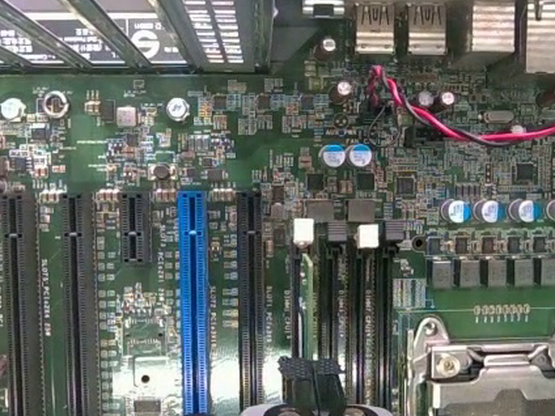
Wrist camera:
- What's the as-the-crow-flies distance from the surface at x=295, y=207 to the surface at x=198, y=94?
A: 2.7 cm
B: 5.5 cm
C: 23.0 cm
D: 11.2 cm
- B
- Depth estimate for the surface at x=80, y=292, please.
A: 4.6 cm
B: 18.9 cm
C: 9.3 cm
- B
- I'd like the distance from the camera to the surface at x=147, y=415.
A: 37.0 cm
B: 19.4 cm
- B
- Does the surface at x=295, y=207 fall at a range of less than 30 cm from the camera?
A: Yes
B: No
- A
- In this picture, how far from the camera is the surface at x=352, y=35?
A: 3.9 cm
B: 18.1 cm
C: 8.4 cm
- B
